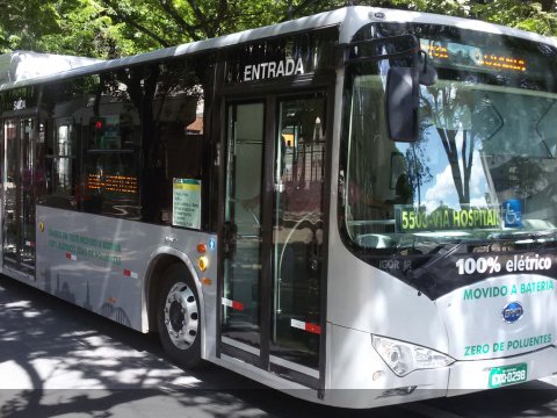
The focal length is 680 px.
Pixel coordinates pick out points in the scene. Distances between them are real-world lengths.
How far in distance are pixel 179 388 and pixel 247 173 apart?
2.00 m

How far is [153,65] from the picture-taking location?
6.83 m

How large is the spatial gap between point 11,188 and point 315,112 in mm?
6823

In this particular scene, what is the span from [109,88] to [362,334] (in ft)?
14.9

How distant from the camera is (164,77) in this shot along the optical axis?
6678 mm

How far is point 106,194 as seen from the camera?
25.0 ft

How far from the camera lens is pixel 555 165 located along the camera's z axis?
5227 millimetres

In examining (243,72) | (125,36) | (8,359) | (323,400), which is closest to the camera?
(323,400)

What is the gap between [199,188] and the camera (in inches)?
236

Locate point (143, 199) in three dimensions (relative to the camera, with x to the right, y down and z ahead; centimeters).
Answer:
(-138, -10, 690)

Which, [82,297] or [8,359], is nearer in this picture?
[8,359]

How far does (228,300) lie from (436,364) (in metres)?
1.90

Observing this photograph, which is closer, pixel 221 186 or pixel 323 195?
pixel 323 195

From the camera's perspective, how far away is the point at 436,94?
4.65 metres

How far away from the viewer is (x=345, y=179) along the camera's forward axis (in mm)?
4464

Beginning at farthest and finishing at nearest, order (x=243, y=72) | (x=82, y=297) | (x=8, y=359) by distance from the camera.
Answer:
(x=82, y=297) > (x=8, y=359) > (x=243, y=72)

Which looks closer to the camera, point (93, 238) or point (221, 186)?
point (221, 186)

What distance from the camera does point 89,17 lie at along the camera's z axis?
15.9m

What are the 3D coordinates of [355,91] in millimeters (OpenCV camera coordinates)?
(510, -779, 4480)

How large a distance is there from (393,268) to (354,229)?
36 centimetres

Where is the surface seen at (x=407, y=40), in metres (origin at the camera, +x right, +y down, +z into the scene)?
(0.82, -1.08, 4.32)

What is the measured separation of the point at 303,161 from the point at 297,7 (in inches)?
347

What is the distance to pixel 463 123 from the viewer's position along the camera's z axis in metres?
4.73
